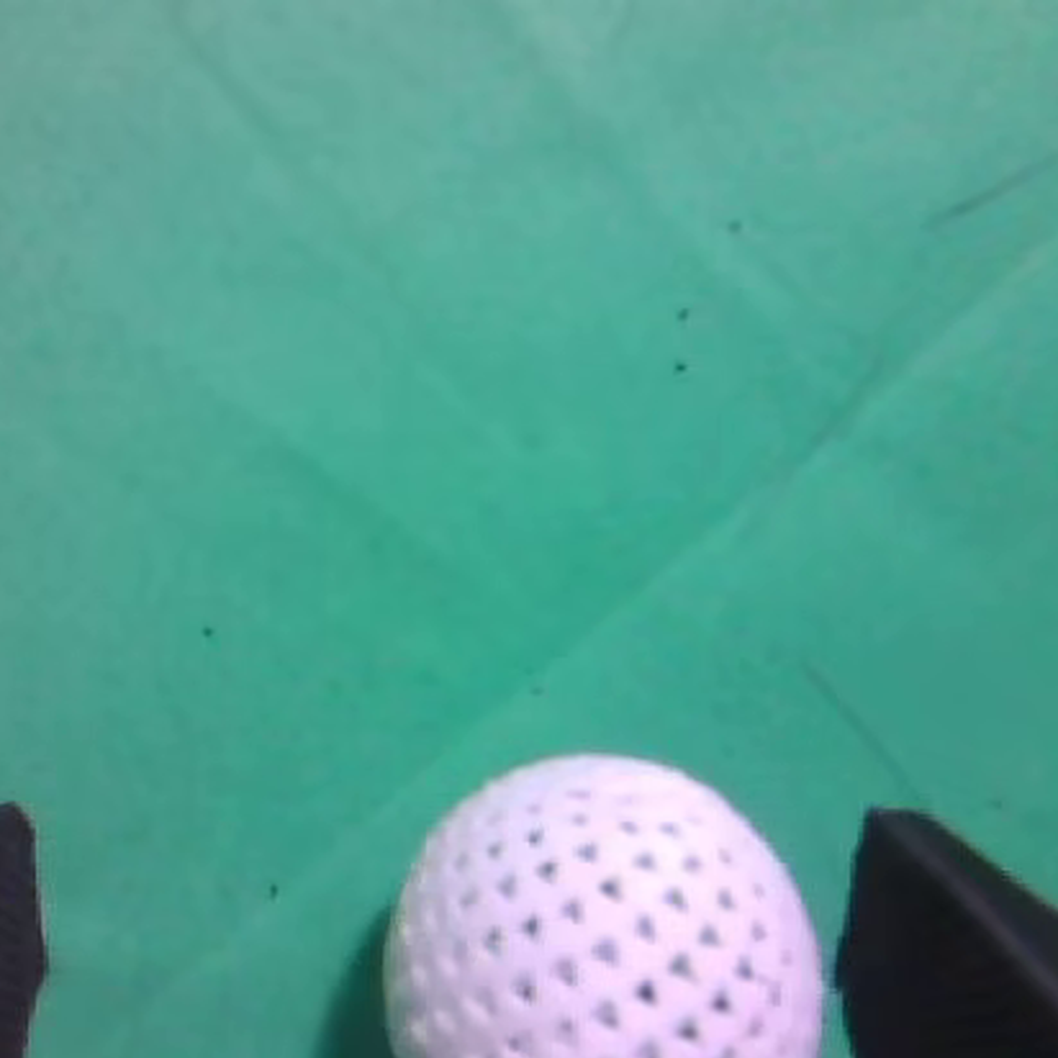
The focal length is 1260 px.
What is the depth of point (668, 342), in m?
0.148
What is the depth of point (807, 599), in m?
0.150
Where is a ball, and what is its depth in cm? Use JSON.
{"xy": [607, 989], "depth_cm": 10.2}
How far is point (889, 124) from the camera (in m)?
0.155
